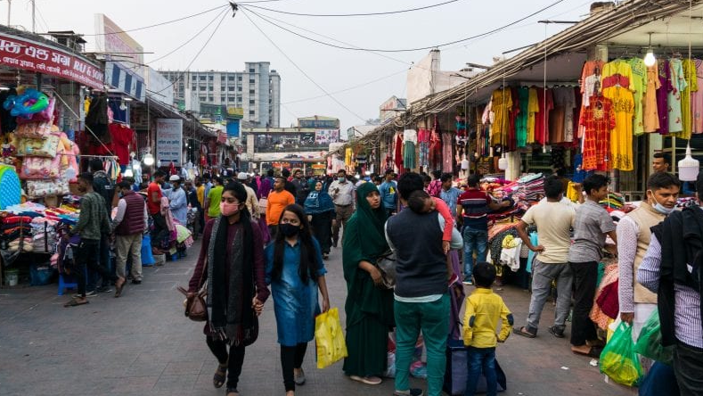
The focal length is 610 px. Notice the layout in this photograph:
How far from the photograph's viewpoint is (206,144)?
99.7 ft

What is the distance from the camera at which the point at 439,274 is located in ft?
14.4

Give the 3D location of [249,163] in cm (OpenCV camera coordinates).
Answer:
(-1053, -352, 6304)

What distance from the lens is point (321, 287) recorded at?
4.75m

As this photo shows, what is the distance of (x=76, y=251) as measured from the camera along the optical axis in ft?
27.9

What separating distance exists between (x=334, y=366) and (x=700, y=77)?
6.61m

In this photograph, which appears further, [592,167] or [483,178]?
[483,178]

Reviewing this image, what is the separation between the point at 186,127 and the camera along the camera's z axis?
23078mm

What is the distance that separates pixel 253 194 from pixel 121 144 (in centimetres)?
810

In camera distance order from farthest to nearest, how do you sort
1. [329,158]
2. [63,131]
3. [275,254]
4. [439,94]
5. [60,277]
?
[329,158], [439,94], [63,131], [60,277], [275,254]

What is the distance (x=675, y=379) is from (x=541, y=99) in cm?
966

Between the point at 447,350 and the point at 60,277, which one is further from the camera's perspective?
the point at 60,277

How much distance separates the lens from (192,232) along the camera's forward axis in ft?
52.0

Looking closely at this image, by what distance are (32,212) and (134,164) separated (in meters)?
6.62

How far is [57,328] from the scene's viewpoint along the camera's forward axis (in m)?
6.91

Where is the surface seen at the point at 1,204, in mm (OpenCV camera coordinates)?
(-5414, 105, 9505)

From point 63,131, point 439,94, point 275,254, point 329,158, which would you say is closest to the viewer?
point 275,254

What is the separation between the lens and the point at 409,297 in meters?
4.39

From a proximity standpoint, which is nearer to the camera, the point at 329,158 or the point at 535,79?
the point at 535,79

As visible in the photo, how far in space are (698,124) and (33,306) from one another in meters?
9.41

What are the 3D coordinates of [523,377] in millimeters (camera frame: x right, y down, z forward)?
(1482, 1547, 5219)

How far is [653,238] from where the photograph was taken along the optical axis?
330 centimetres

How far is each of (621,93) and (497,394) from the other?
5.58m
